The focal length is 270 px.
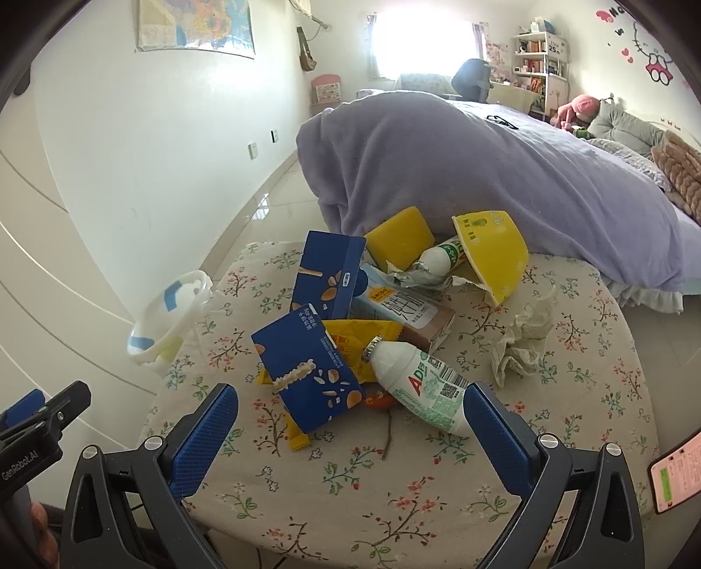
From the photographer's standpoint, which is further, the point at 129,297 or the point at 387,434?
the point at 129,297

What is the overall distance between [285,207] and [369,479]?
4.257 ft

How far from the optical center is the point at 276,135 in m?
1.488

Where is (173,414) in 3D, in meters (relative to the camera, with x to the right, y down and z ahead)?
(-0.187, 0.112, 0.220)

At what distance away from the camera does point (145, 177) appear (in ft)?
1.747

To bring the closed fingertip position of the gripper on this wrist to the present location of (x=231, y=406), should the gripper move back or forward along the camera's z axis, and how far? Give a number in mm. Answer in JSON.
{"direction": "back", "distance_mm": 31}

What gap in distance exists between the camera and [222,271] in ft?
3.061

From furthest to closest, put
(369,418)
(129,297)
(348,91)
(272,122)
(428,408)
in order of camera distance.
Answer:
1. (348,91)
2. (272,122)
3. (129,297)
4. (369,418)
5. (428,408)

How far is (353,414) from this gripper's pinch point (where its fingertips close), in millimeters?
104

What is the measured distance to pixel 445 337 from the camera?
0.256 meters

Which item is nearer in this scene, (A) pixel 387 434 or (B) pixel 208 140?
(A) pixel 387 434

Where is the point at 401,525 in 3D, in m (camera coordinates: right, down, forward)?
(0.036, 0.161, 0.148)

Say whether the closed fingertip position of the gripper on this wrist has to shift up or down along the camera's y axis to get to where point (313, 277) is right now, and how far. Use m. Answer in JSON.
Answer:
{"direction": "up", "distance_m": 0.066}

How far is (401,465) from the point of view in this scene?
183 millimetres

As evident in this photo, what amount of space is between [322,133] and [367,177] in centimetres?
10.8

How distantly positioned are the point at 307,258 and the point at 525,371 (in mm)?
237

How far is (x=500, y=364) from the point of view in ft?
0.685

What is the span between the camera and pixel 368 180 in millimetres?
355

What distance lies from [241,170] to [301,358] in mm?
1244

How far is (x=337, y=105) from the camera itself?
7.526 feet

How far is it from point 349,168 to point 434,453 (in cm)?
37.3

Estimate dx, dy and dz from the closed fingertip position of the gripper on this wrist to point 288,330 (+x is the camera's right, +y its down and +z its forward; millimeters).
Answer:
(-51, -18, 80)

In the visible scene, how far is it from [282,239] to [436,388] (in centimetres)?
96.9

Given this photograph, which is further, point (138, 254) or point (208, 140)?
point (208, 140)

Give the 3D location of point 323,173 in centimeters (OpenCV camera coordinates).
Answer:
(-4.6, -21.1, 38.6)

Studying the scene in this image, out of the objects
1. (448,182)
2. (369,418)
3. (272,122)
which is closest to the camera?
(369,418)

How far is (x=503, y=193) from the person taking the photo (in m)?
0.300
